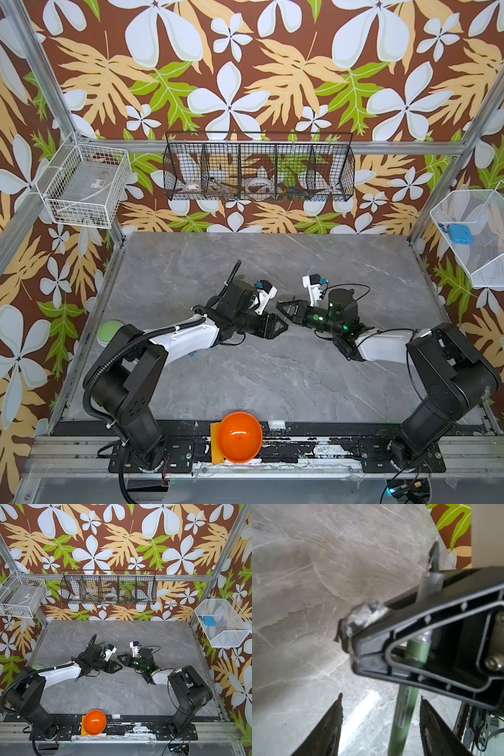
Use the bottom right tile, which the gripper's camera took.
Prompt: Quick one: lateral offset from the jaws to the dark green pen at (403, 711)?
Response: 1.2 centimeters to the right

